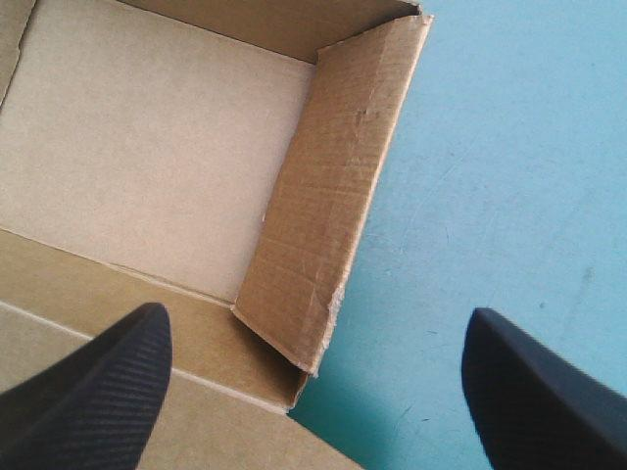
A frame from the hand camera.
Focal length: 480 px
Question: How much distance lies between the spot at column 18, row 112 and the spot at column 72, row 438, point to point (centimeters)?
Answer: 32.1 cm

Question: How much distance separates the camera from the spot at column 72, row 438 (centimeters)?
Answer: 7.6 cm

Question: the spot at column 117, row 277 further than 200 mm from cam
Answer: Yep

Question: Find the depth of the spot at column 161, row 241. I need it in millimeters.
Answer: 325 mm

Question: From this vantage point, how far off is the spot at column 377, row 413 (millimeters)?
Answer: 318 mm

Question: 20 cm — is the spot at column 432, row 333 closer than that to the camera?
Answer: Nope

